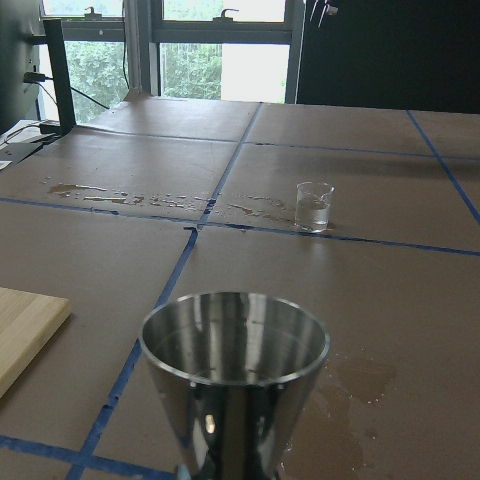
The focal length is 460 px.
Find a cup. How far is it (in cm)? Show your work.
Location: (310, 215)
Endpoints: (296, 205), (329, 208)
Size in the image = √((329 - 296)² + (208 - 205)²) = 33 px
Physical size ≈ 4.5 cm
Depth = focal length × physical size / size in the image = 460 × 4.5 / 33 = 62.7 cm
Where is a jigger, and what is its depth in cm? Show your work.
Location: (244, 399)
Endpoints: (156, 386), (311, 386)
Size in the image = 311 - 156 = 155 px
Physical size ≈ 6.7 cm
Depth = focal length × physical size / size in the image = 460 × 6.7 / 155 = 19.9 cm
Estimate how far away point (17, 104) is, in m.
1.027
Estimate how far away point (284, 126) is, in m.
1.137
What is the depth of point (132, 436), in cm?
35.9
